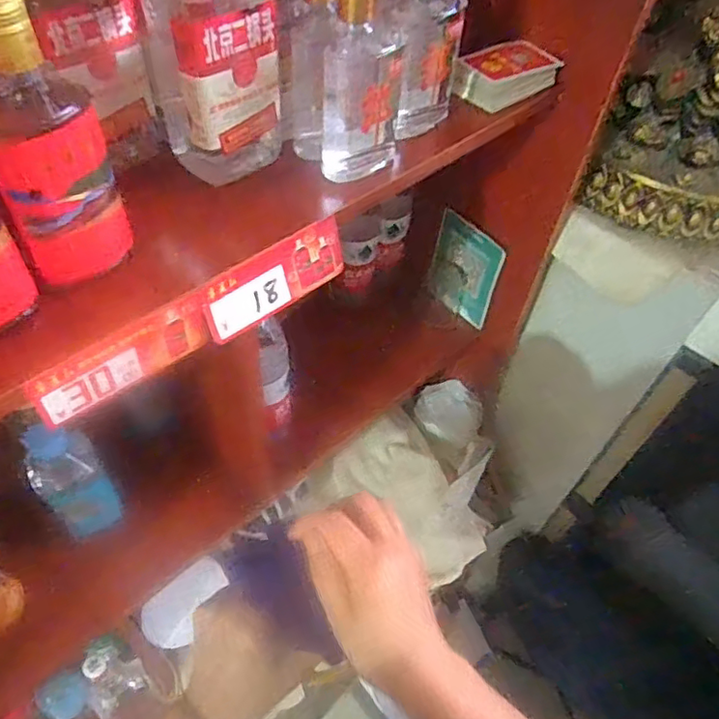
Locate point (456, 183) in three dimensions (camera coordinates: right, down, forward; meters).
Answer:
(0.117, -0.213, 0.727)

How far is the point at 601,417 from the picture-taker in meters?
0.85

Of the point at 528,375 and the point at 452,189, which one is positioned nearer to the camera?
the point at 452,189

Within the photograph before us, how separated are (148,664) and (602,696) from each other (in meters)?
0.94

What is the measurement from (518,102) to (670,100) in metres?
0.18

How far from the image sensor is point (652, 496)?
4.000 ft

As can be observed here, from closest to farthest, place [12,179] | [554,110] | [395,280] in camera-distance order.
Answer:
[12,179] → [554,110] → [395,280]

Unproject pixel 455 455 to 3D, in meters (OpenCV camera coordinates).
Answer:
(0.159, 0.160, 0.967)

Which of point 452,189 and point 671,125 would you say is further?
point 452,189

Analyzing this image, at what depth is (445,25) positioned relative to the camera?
46.0cm

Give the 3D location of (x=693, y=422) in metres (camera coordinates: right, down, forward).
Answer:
(0.653, 0.126, 1.168)

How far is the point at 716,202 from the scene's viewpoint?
62.0 cm

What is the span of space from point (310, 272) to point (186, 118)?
13.5 centimetres

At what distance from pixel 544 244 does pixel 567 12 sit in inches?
8.94

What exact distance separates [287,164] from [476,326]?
0.43 m

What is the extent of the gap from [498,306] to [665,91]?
0.948ft

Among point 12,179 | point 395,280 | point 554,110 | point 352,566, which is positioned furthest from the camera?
point 395,280

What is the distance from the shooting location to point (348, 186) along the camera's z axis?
48.0cm

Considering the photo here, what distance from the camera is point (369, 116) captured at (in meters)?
0.42

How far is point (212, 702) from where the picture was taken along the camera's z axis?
0.39 meters

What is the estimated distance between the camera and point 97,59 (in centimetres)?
38.3

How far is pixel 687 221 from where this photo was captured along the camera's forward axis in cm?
63.3

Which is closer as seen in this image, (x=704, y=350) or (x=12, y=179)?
(x=12, y=179)
